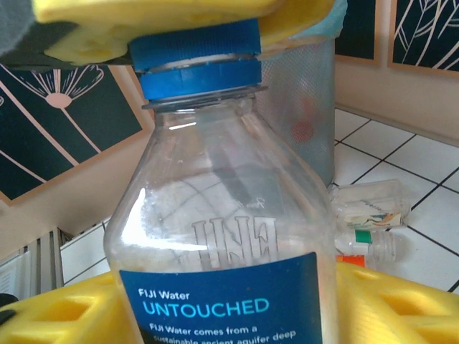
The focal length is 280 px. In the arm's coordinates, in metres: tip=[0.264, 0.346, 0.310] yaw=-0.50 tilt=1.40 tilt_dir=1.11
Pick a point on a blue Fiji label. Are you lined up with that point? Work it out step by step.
Blue Fiji label: pixel (228, 304)
Where the gripper would land if lowered straight down: (235, 279)
Gap right in the picture ~ 0.004 m
Gap up in the picture ~ -0.023 m
Picture right, in the arm's axes = (cos(yaw), sin(yaw)) = (cos(-0.50), sin(-0.50)) = (0.878, -0.479)
Picture up, in the arm's axes = (-sin(yaw), cos(yaw)) = (0.479, 0.878)
Move = gap right * picture right + gap up * picture up = 0.004 * (0.878, -0.479) + (-0.023) * (0.479, 0.878) = (-0.008, -0.022) m
Goal = tip + move = (0.264, 0.346) + (-0.008, -0.022) = (0.256, 0.324) m
Distance to move = sqrt((-0.008)**2 + (-0.022)**2) = 0.023 m
Lined up (within 0.02 m)? 0.023 >= 0.02, so no
